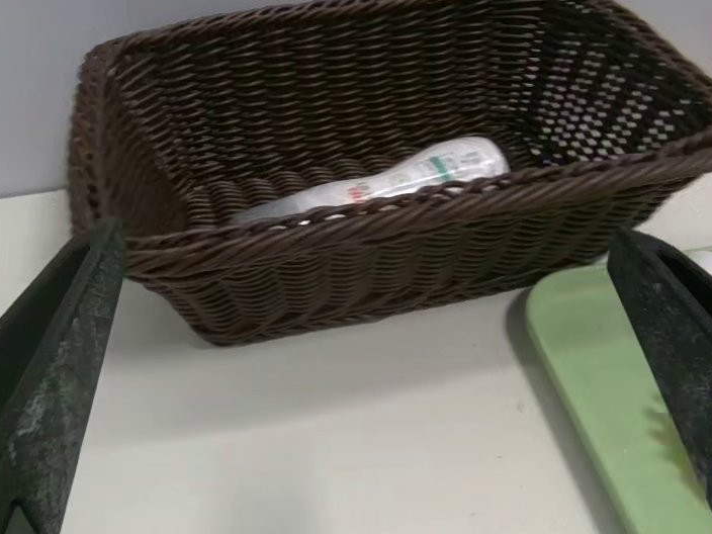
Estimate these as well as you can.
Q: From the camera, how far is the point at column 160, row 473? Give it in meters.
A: Looks like 0.287 meters.
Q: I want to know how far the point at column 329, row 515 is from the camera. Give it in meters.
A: Roughly 0.272 meters from the viewpoint.
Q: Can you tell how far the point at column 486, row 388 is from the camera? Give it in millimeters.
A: About 313 millimeters.
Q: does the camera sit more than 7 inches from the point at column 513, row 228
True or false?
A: true
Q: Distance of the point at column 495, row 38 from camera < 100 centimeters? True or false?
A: true
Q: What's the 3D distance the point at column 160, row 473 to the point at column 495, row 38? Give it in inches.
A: Approximately 12.7 inches.
